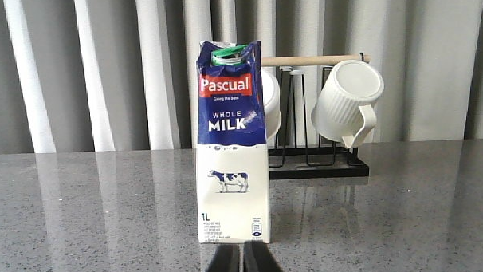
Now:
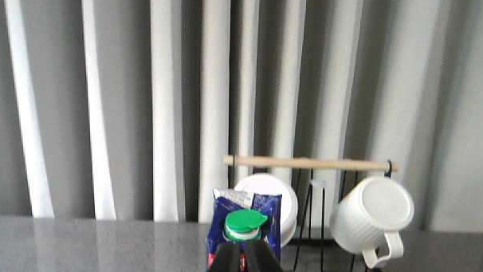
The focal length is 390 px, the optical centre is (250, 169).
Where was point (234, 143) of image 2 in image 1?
hidden
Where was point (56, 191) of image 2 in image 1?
[55, 126]
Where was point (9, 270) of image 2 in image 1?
[18, 183]
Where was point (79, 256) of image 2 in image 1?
[82, 172]
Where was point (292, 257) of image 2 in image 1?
[281, 160]
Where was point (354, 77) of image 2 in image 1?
out of view
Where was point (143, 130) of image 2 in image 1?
[133, 61]
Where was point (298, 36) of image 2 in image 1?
out of view
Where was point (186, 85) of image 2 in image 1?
[170, 12]
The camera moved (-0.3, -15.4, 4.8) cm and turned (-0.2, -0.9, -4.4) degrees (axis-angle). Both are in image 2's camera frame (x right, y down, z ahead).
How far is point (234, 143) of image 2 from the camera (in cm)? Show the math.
Same point in image 1: hidden, so can't triangulate
Depth by eye: about 67.5 cm
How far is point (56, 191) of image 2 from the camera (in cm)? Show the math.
Same point in image 1: (55, 126)
Lens distortion: small
Without the rotation = (55, 126) rotated by (0.2, 0.9, 4.4) degrees = (66, 110)
Shift in y = 110 - 191 = -81 px
Pixels from centre = 110 - 169 = -59 px
Depth = (focal length * move down - pixels from centre * move ahead) / shift = (390 * (-15.4) - (-59) * 4.8) / (-81) = (-6006 - (-283.2)) / (-81) = -5722.8 / (-81) = 70.7 cm
